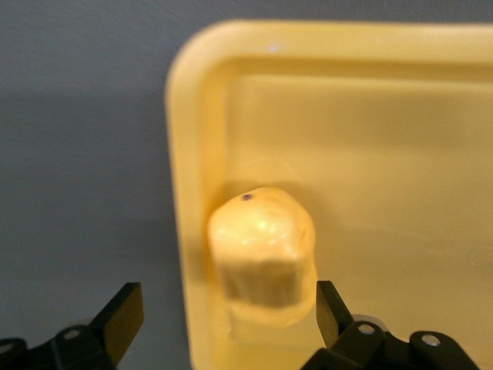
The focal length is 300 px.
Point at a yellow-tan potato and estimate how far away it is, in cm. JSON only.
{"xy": [262, 251], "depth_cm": 15.5}
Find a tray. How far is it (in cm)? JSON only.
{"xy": [386, 139], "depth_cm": 16.7}
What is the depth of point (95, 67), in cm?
17.1
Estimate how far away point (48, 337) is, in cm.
27.5
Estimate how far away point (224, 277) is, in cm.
17.0
